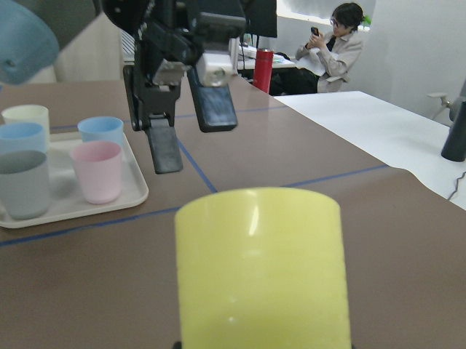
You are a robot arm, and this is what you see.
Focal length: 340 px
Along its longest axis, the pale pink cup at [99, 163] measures 9.9 cm.
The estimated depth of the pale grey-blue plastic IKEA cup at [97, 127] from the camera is 62.1 cm.
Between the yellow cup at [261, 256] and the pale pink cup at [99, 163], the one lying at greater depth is the pale pink cup.
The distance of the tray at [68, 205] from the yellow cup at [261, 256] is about 50.3 cm.
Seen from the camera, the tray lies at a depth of 52.7 cm.
